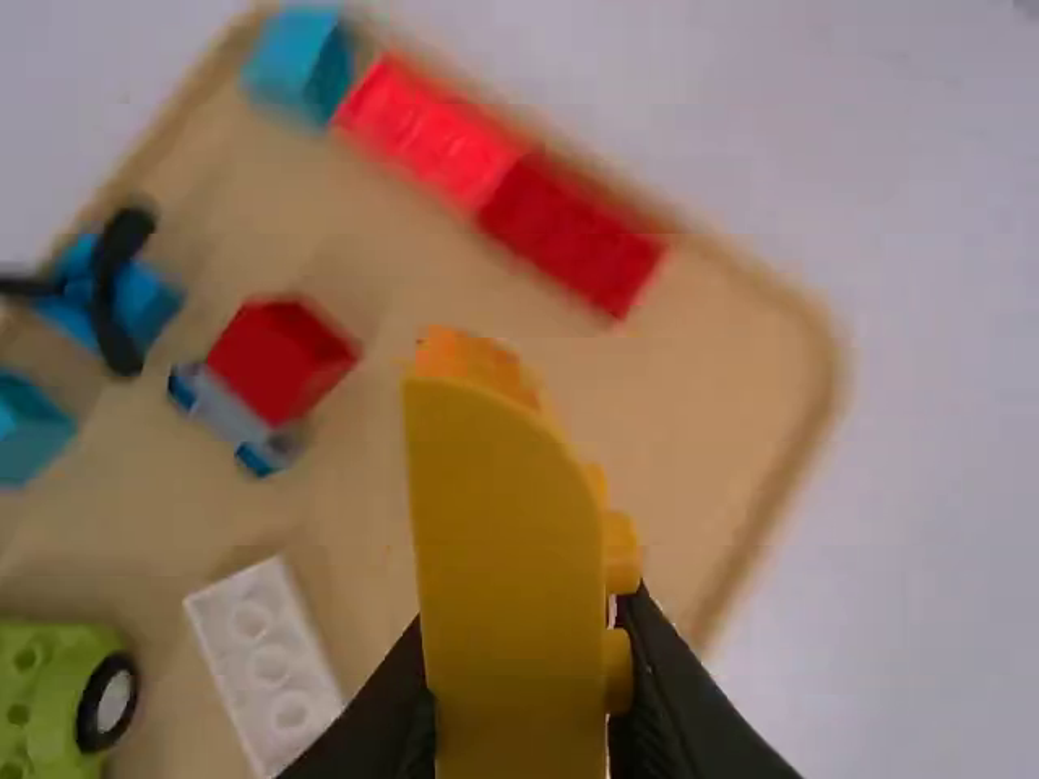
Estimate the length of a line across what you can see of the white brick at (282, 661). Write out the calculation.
True size ≈ 3.4 cm
Endpoints: (219, 689), (319, 646)
Size in the image = sqrt((319 - 219)^2 + (689 - 646)^2) = 109 px
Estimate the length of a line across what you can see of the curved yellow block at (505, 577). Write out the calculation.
True size ≈ 2.0 cm
Endpoints: (418, 583), (604, 571)
Size in the image = sqrt((604 - 418)^2 + (583 - 571)^2) = 186 px
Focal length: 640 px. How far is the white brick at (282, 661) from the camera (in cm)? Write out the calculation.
Depth = focal length * true size / size in the image = 640 * 3.4 / 109 = 20.0 cm
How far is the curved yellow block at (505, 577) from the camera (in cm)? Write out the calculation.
Depth = focal length * true size / size in the image = 640 * 2.0 / 186 = 6.9 cm
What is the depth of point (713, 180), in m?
0.249
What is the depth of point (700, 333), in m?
0.238
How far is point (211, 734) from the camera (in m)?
0.212
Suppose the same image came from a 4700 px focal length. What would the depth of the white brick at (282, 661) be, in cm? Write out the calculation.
Depth = focal length * true size / size in the image = 4700 * 3.4 / 109 = 146.6 cm
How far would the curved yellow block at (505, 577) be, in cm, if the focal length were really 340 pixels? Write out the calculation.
Depth = focal length * true size / size in the image = 340 * 2.0 / 186 = 3.7 cm
